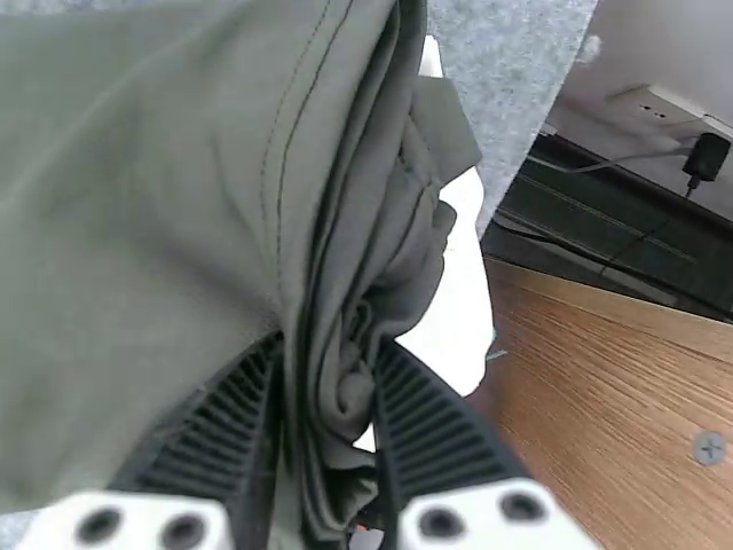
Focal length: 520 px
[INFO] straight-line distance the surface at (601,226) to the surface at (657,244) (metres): 0.125
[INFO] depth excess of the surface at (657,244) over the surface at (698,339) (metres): 0.809
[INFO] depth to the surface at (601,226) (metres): 1.040
